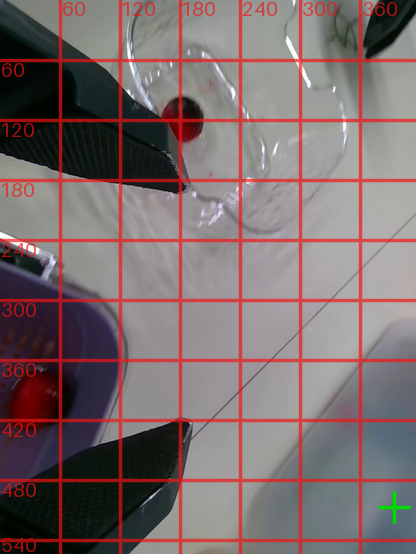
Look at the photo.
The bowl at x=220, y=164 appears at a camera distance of 28.7 cm.
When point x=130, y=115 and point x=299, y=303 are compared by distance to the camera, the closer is point x=130, y=115.
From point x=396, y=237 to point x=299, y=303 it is 20.2 cm.
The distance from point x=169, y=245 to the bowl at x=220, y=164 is 8.6 cm.
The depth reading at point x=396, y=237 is 44.6 cm.
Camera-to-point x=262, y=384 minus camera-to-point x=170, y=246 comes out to 6.1 cm.
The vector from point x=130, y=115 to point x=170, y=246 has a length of 19.8 cm.
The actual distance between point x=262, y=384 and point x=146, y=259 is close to 16.6 cm.
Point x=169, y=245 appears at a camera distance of 26.0 cm.
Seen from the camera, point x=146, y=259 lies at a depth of 25.3 cm.
